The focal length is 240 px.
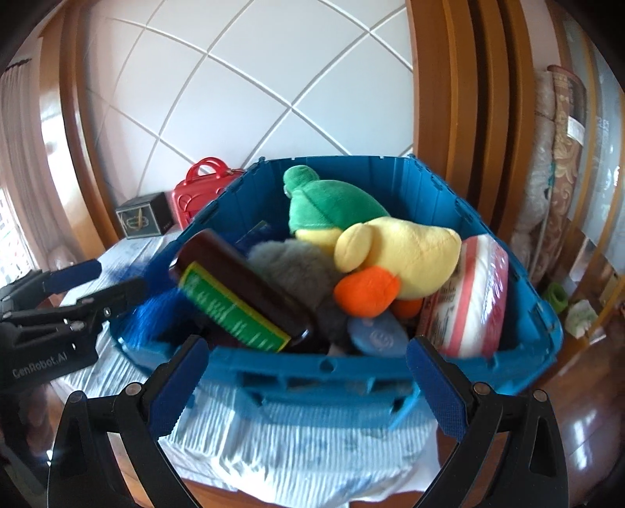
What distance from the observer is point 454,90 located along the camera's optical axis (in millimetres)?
475

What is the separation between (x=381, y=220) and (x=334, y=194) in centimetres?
5.0

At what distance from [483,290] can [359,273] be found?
4.12 inches

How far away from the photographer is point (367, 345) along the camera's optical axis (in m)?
0.15

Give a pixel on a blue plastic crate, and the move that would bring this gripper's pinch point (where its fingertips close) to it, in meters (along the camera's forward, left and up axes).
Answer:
(324,371), offset (0.004, -0.009, -0.026)

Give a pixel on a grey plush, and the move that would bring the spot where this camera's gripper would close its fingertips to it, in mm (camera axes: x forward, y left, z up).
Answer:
(297, 270), offset (56, 9, 34)

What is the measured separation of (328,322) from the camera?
0.17 metres

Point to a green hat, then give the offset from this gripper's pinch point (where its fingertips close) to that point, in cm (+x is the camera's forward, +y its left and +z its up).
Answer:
(338, 204), offset (7.3, -2.6, 9.1)

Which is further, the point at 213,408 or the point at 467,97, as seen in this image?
the point at 467,97

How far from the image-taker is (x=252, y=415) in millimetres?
304

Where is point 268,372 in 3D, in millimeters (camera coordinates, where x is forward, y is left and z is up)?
(134, 23, -64)

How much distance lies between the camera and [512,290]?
0.539ft

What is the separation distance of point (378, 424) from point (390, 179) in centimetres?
54.2

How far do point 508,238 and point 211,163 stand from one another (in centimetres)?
116.8

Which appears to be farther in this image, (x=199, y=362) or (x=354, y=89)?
(x=354, y=89)

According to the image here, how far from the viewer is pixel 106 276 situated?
72.6 centimetres

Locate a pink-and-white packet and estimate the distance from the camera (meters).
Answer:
(469, 297), 0.159 meters

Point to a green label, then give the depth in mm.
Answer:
(234,297), 145 mm

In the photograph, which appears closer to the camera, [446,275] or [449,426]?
[449,426]

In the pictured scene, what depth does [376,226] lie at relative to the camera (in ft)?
0.59

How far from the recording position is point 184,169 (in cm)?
85.5

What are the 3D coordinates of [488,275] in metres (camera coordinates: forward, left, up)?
(0.154, -0.147, -0.007)
